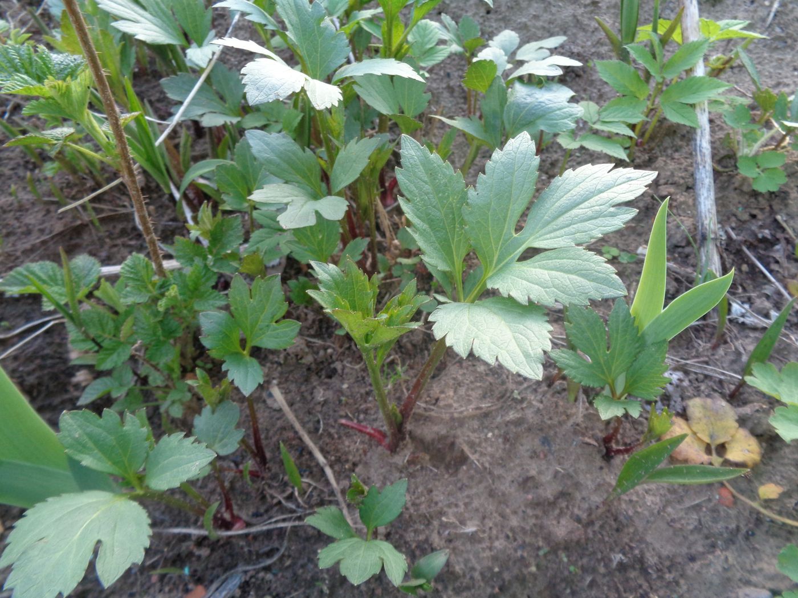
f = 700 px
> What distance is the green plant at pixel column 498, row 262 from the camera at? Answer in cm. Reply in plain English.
From where the picture was taken, the green plant at pixel column 498, row 262 is about 37.1 centimeters away.
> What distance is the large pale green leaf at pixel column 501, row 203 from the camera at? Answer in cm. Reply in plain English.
From where the picture was taken, the large pale green leaf at pixel column 501, row 203 is about 36.6 centimeters away.
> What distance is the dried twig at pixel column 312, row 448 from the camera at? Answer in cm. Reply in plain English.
From where the picture was taken, the dried twig at pixel column 312, row 448 is about 44.8 centimeters away.
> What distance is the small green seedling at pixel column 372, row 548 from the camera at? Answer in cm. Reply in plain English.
From where the picture was taken, the small green seedling at pixel column 372, row 548 is about 37.2 centimeters away.
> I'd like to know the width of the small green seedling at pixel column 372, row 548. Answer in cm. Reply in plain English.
The physical width of the small green seedling at pixel column 372, row 548 comes out to 7.3 centimeters.
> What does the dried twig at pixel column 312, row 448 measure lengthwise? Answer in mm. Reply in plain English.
The estimate for the length of the dried twig at pixel column 312, row 448 is 107 millimeters.
